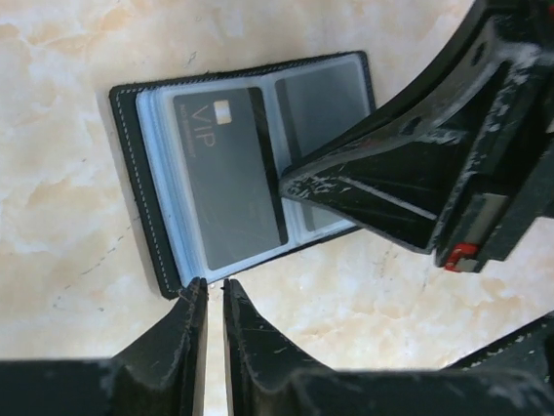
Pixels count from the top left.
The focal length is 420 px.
the card holder at (266, 111) left/right of gripper ... right
remaining stroke from the jaw tips to the card holder at (266, 111) ... 0.111 m
